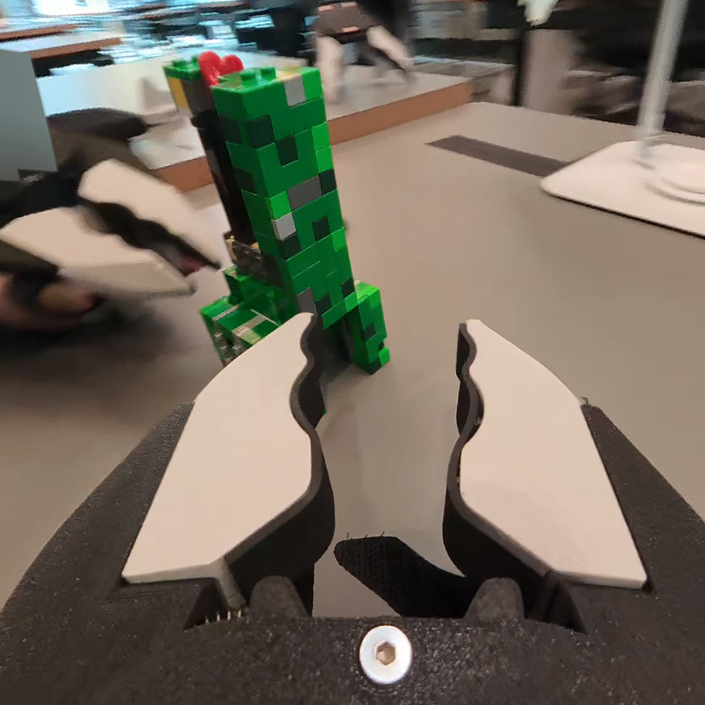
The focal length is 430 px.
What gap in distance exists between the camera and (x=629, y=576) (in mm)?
58

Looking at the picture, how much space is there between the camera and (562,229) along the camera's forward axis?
1.083 feet

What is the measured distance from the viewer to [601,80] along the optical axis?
3.189 m

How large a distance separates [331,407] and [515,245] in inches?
7.81

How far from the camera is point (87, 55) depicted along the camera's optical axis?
7.605 feet

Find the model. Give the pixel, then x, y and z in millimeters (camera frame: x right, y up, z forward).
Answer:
(287, 195), at (-22, 56, 158)

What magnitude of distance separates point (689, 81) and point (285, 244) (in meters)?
4.129

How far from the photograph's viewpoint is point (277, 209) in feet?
0.519

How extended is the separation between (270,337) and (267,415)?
0.031 m

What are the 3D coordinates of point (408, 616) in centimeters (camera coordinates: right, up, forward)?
(2.0, -9.0, 14.7)

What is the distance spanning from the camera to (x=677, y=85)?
2.956 metres

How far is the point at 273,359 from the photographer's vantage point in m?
0.106

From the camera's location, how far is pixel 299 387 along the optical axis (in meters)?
0.098

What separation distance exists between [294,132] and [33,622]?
0.143m

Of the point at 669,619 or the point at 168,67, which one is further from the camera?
the point at 168,67

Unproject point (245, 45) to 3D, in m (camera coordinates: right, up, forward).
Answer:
(-0.973, 2.869, 4.192)
